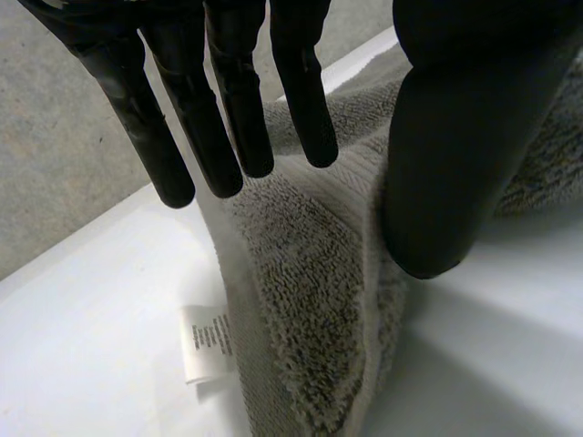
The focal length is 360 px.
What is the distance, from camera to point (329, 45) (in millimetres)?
736

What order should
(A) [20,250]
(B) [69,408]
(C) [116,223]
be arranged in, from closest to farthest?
(B) [69,408]
(C) [116,223]
(A) [20,250]

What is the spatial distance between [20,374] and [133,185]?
437 millimetres

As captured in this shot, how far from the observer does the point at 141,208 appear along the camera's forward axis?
474 millimetres

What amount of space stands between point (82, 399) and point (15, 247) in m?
0.515

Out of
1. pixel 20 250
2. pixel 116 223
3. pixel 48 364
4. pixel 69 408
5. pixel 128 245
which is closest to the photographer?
pixel 69 408

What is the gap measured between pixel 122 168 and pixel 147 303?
0.454 m

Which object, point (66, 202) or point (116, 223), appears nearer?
point (116, 223)

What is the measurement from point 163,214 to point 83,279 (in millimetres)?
99

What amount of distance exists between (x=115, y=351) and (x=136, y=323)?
0.065 feet

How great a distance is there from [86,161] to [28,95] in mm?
119

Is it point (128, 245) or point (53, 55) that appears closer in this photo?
point (128, 245)

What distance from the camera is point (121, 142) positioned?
1.973ft

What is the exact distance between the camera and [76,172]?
0.581m

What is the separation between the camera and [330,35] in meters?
0.732

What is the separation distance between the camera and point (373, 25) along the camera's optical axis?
77.3 cm

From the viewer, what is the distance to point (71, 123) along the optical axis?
564 mm

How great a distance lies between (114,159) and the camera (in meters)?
0.602

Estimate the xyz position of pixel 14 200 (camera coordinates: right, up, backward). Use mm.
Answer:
(-433, 32, -551)

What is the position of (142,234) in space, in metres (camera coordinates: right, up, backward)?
(-0.152, -0.013, -0.361)

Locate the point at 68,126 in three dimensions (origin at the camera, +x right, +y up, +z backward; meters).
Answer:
(-0.355, 0.152, -0.563)

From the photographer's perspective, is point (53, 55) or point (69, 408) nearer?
point (69, 408)

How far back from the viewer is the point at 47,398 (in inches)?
7.55
